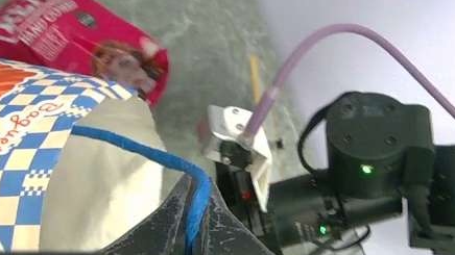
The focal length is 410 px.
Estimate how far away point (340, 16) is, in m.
0.886
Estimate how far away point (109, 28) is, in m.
0.570
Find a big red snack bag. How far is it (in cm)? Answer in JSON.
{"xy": [51, 26], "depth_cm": 51.0}
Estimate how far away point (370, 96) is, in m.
0.290
